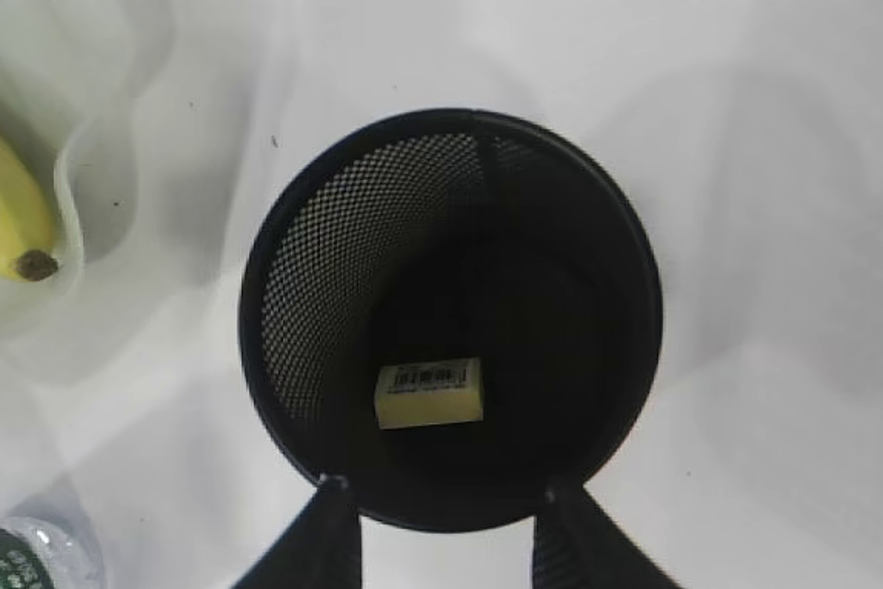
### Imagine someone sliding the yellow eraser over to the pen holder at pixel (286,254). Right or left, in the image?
left

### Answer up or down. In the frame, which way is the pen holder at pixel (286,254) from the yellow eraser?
up

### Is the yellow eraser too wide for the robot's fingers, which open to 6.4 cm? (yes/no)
No

